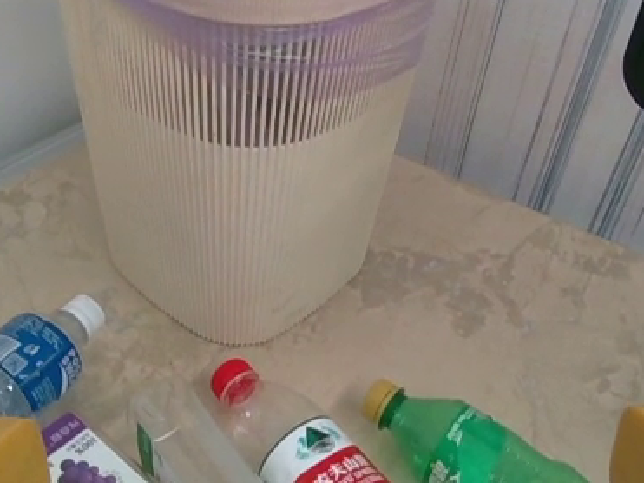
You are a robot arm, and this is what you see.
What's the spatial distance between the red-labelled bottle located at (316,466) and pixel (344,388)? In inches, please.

The segment joining the red-labelled bottle located at (316,466) and pixel (344,388) has a length of 5.1in.

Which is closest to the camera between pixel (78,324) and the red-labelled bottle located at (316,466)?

Weighing pixel (78,324) against the red-labelled bottle located at (316,466) for camera distance, the nearer is the red-labelled bottle located at (316,466).

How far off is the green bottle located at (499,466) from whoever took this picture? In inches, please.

Relative to the camera, the green bottle located at (499,466) sits at a depth of 17.1in.

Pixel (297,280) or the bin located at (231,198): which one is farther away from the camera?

Checking pixel (297,280) against the bin located at (231,198), the farther from the camera turns out to be pixel (297,280).

